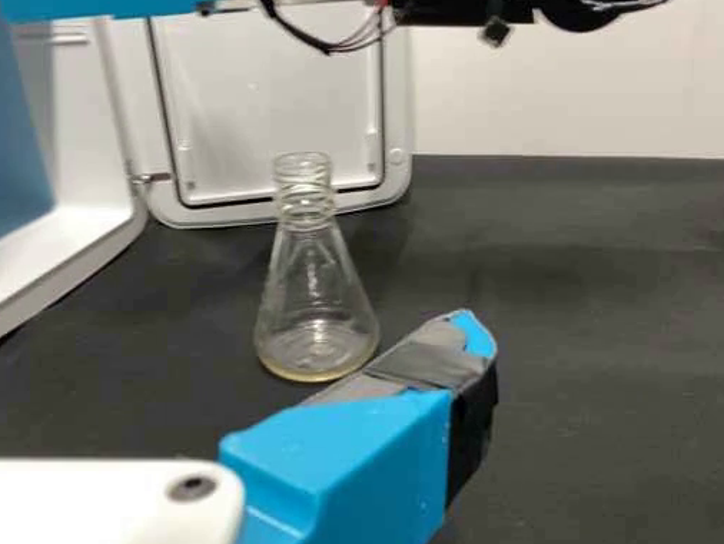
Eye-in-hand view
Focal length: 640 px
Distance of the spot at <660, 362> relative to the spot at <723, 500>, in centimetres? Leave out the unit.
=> 11.4
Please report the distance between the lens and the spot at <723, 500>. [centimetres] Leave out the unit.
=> 30.3
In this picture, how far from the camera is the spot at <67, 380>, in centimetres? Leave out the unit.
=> 41.8
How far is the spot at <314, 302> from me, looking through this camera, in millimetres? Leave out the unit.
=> 381
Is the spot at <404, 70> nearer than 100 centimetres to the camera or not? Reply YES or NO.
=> YES
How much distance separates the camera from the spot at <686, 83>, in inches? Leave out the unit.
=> 29.0
